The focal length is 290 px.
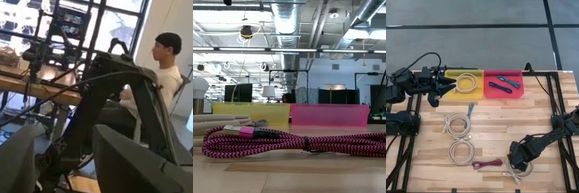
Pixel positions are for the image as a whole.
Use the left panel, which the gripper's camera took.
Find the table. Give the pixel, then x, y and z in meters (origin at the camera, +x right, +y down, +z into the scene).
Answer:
[34,91], at (-0.414, -0.035, 1.868)

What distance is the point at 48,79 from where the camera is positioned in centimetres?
208.9

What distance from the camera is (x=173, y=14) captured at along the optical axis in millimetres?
4661

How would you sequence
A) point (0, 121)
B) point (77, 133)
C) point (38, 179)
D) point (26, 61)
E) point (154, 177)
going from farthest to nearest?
point (0, 121) > point (26, 61) > point (38, 179) > point (77, 133) > point (154, 177)

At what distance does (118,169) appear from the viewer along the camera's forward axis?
0.084 meters

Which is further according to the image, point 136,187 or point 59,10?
point 59,10

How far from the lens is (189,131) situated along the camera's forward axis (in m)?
4.731

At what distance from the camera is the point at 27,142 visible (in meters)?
0.087

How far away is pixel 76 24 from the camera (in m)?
3.037

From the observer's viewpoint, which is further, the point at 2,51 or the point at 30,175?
the point at 2,51

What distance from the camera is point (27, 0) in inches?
170.55

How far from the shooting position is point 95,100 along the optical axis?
24.46 inches

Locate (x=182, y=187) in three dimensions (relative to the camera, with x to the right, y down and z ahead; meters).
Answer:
(0.018, 0.019, 0.067)

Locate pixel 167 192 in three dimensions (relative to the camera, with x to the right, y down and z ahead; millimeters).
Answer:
(14, 20, 64)

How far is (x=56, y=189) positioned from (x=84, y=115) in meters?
0.231

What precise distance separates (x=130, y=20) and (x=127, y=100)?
2653 mm

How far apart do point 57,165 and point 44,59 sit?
1639 millimetres

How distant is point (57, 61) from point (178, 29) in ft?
9.621
